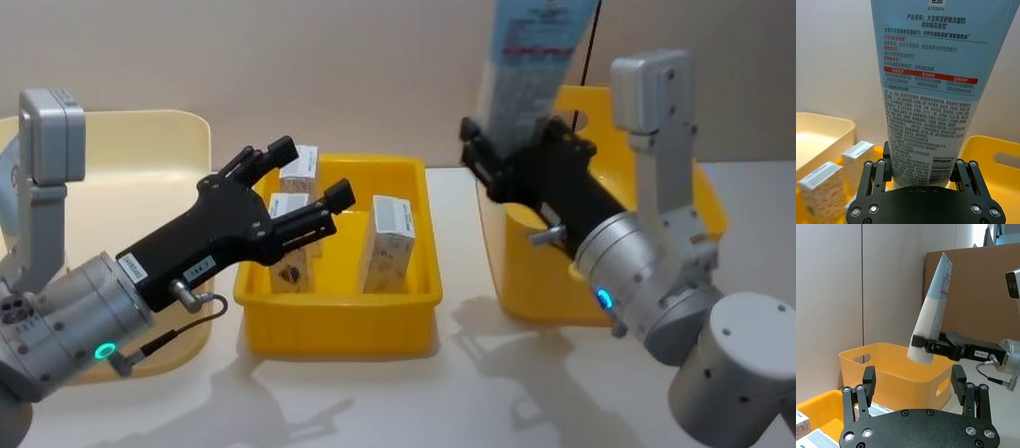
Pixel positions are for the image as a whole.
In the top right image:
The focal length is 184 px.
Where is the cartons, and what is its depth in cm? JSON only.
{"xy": [821, 186], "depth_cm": 27.8}
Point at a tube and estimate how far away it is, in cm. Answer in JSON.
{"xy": [930, 93], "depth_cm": 10.1}
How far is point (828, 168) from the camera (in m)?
0.31
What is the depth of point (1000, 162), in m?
0.43
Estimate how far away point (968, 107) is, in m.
0.10
